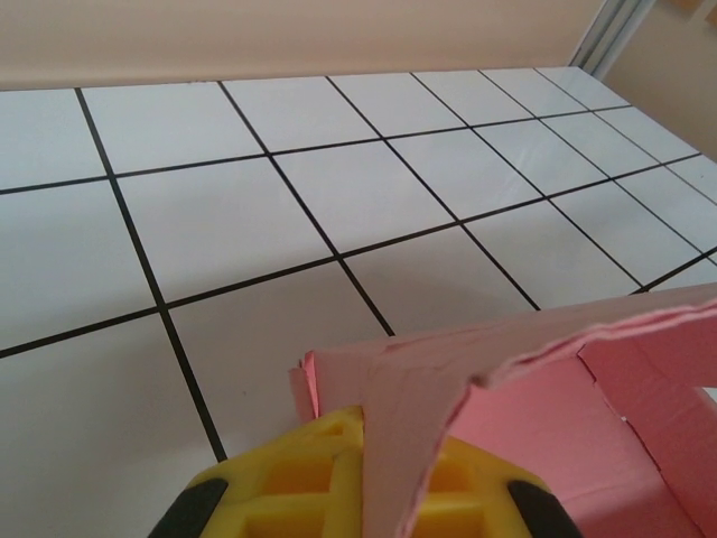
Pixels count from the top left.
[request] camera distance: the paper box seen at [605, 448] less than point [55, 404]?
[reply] no
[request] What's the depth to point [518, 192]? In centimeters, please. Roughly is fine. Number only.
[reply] 36
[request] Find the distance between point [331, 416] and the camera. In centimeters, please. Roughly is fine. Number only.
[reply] 9
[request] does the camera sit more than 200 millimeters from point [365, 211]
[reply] yes
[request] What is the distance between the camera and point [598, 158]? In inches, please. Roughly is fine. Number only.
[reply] 17
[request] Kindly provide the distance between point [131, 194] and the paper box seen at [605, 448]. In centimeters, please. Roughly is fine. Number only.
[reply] 29
